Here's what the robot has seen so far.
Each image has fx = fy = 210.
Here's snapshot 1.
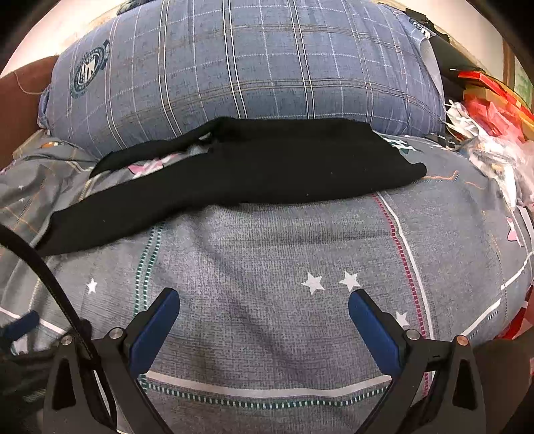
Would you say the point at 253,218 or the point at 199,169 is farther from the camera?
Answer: the point at 199,169
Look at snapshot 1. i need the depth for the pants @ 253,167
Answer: ~8.9 in
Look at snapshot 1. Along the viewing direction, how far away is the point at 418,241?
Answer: ~6.6 in
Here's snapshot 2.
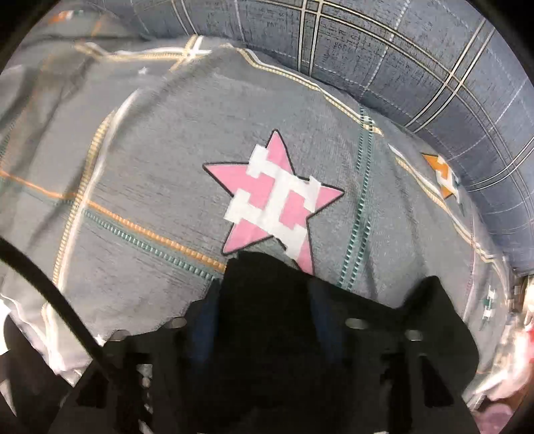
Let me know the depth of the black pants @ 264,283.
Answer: ~4.7 in
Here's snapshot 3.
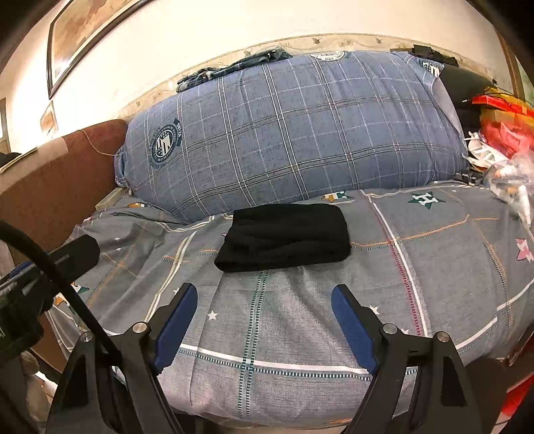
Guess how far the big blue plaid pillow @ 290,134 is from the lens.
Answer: ~21.3 in
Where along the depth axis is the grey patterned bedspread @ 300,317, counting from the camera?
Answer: ~10.3 in
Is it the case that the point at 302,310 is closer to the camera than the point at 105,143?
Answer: yes
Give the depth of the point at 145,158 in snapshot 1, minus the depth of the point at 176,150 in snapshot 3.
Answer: -11.5 in
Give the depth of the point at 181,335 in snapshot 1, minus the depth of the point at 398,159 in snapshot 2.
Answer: -1.5 in
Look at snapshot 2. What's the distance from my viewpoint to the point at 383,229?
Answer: ~5.9 in
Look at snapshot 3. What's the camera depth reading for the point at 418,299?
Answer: ~8.6 in
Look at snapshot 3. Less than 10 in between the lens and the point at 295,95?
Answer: no
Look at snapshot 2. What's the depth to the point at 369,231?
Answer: ~5.7 in
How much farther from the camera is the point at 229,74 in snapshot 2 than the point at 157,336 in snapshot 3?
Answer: 3.4 in
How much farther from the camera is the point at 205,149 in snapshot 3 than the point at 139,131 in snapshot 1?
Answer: 7.9 in
